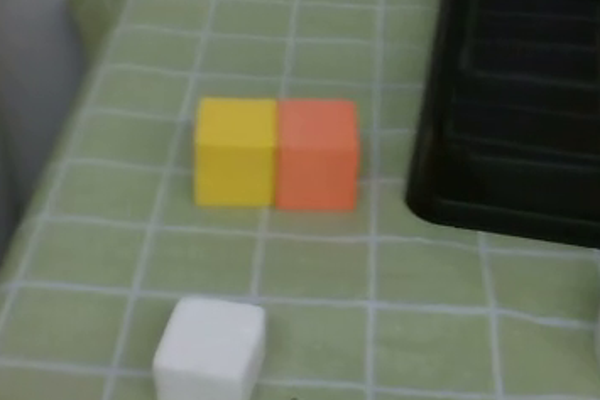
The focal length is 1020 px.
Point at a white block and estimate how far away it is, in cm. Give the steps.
Position in the image: (208, 362)
Edges: (160, 347), (259, 366)
Size in pixels = sqrt((259 - 160)**2 + (366 - 347)**2) = 101 px
Physical size ~ 3.8 cm
Distance from the camera = focal length * physical size / size in pixels = 1020 * 3.8 / 101 = 38.4 cm
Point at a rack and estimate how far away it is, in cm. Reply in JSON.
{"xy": [587, 120], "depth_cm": 50.8}
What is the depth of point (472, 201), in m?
0.464
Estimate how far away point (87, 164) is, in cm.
50.5
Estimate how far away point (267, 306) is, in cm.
43.2
